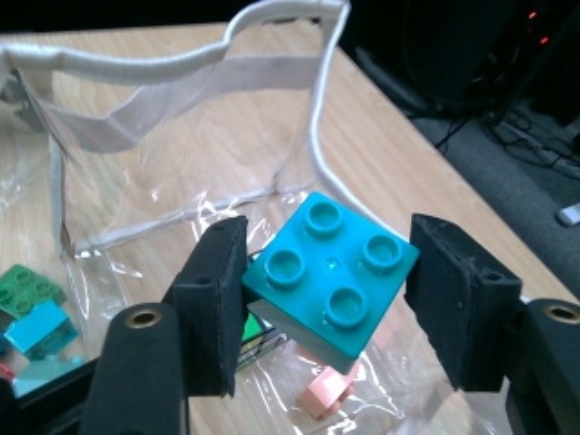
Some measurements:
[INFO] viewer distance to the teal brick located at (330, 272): 9 cm
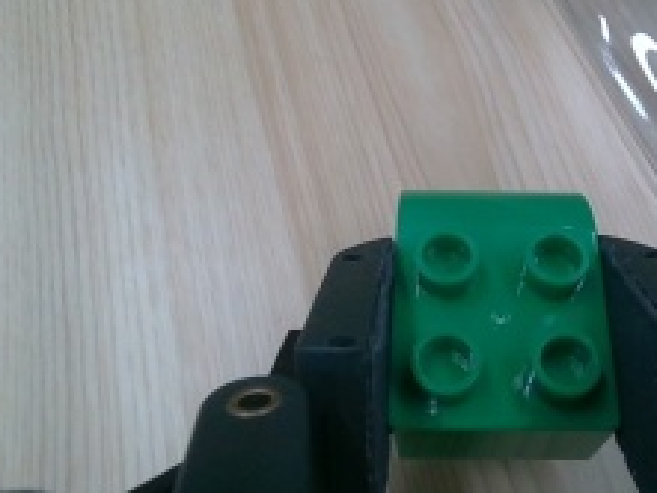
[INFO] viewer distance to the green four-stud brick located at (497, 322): 9 cm
